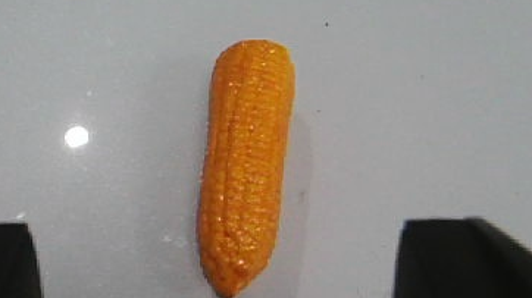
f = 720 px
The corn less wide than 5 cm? yes
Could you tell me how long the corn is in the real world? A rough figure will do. 13 cm
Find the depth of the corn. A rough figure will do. 36 cm
